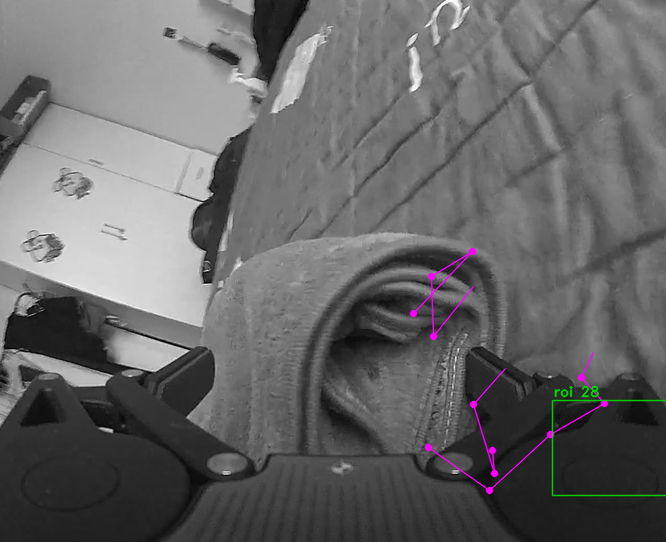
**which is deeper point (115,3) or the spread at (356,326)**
point (115,3)

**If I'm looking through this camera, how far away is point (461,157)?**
18.6 centimetres

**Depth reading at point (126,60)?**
174.4 centimetres

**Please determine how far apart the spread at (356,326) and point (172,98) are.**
237.5 centimetres

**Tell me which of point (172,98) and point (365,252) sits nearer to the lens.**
point (365,252)

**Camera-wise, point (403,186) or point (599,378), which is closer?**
point (599,378)

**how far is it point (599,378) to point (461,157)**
13.3 centimetres

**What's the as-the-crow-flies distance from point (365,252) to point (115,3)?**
220.5 centimetres

